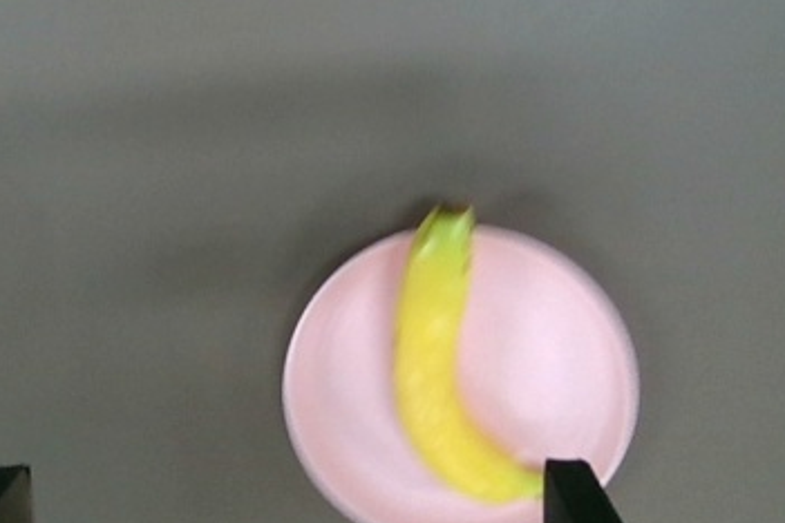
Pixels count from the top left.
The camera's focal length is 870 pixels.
Range to the pink plate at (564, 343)? Roughly is fine.
Estimated at 499 millimetres.
Would moving the gripper 150 millimetres in its pointing direction leave it still before the banana? (yes/no)
yes
Align with the banana: left or right?
Hmm, right.
Is the pink plate leftwards compared to the claw? (yes/no)
no
